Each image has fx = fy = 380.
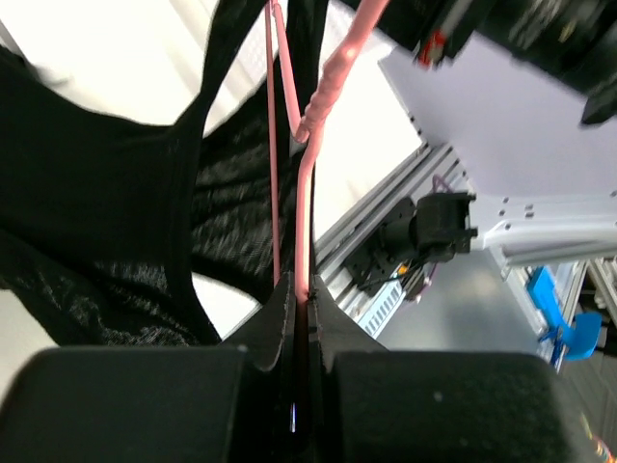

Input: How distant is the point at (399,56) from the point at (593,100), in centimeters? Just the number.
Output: 57.6
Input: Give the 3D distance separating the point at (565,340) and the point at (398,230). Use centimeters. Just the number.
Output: 68.8
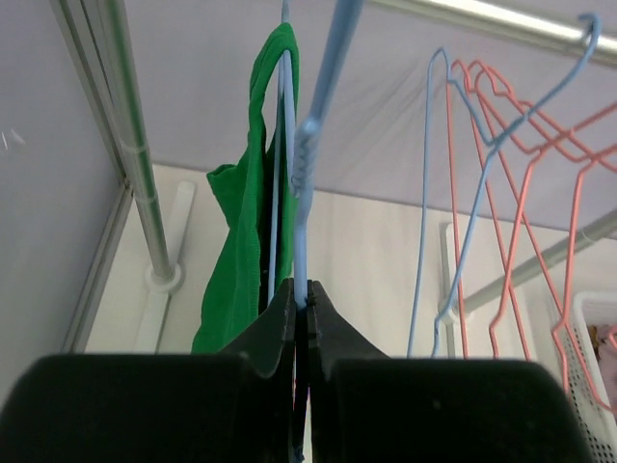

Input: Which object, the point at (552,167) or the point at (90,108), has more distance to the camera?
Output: point at (552,167)
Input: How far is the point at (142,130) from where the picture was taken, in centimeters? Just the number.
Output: 30.8
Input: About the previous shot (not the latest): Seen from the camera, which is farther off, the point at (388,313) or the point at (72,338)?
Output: point at (388,313)
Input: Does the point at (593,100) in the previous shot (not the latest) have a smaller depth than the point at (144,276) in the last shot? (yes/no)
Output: yes
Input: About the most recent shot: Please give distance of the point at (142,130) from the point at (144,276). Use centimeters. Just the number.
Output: 33.4
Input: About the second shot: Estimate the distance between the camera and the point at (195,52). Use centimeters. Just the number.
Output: 50.0
